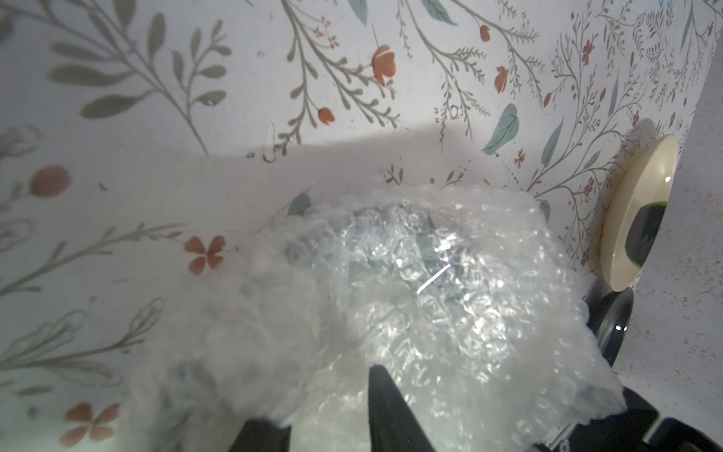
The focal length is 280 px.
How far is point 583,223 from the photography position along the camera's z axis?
0.256 m

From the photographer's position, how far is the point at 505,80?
144 mm

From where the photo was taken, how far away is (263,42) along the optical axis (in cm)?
7.8

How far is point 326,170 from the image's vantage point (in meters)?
0.099

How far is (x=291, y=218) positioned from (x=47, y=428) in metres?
0.085

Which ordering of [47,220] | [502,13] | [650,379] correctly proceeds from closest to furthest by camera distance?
[47,220] → [502,13] → [650,379]

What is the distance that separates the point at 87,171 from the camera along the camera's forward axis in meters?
0.062

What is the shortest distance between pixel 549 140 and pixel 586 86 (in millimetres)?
47

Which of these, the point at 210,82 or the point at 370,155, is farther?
the point at 370,155

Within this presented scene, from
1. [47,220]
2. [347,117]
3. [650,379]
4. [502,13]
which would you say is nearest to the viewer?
[47,220]

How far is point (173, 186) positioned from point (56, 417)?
67 millimetres

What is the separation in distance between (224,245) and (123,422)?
0.058 meters

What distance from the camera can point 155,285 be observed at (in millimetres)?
76

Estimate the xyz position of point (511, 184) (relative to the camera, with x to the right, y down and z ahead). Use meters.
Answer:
(0.088, -0.023, 0.170)

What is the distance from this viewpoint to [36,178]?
0.188ft

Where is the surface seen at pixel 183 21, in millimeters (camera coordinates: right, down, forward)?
(-45, -49, 66)

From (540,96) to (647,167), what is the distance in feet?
0.686

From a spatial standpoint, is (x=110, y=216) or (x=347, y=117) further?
(x=347, y=117)

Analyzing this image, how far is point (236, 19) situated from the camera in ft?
0.239

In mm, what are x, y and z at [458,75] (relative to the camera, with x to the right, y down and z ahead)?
(42, -62, 125)

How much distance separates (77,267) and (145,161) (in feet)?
0.099

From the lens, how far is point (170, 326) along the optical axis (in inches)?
3.16

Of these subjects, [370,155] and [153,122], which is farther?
[370,155]
